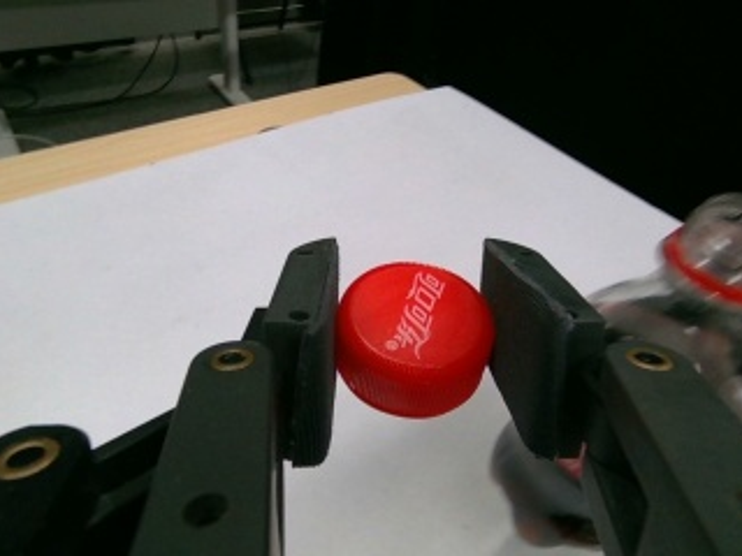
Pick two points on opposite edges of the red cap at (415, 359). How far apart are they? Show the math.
Physical size ≈ 3.4 cm
Edge pixels: (415, 262), (415, 418)
Size in the image = 418 - 262 = 156 px
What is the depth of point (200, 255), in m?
0.377
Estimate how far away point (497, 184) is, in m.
0.505
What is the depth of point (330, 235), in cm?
41.5
